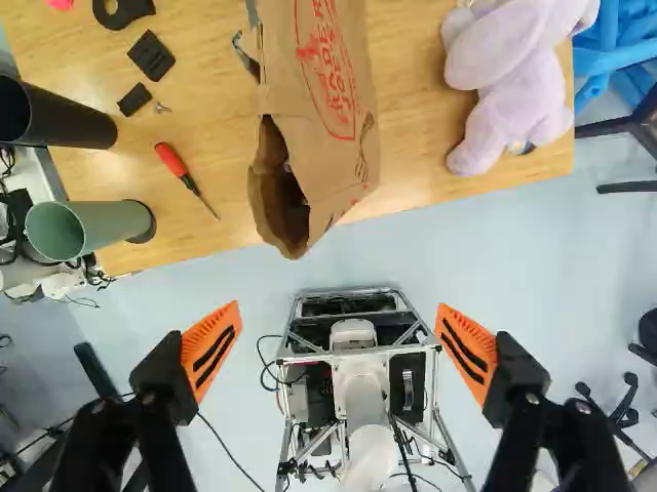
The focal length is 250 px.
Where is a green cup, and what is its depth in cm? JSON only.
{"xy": [65, 231], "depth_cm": 38.2}
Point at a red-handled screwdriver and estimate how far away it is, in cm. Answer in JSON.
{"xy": [165, 151], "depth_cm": 45.4}
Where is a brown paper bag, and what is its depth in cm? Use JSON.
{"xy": [313, 169], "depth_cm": 23.0}
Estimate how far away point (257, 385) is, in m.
1.491
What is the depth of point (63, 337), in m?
1.346
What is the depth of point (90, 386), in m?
1.437
